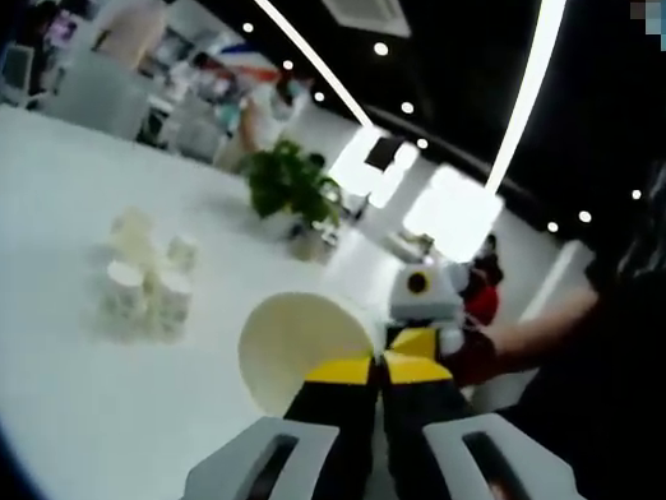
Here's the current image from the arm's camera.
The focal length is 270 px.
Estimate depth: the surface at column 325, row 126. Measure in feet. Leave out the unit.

18.4

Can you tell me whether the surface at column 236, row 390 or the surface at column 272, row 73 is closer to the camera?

surface at column 236, row 390

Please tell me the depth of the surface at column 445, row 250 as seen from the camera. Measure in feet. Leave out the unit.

15.7

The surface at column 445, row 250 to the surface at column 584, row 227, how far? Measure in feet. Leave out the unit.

9.2

